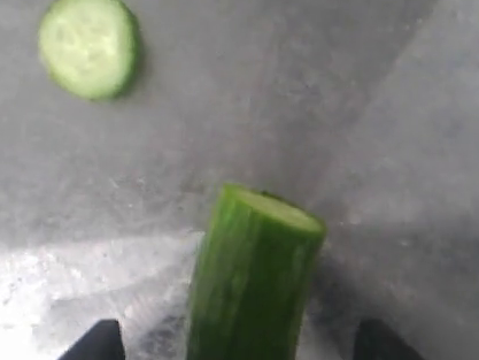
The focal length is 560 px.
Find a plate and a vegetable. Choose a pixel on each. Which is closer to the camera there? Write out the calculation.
Plate: pixel (464, 132), depth ≈ 13.5 cm
Vegetable: pixel (250, 282), depth ≈ 11.1 cm
Comparison: 11.1 < 13.5
Closer: vegetable
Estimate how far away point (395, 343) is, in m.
0.10
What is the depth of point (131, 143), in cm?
13.4
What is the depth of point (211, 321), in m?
0.11
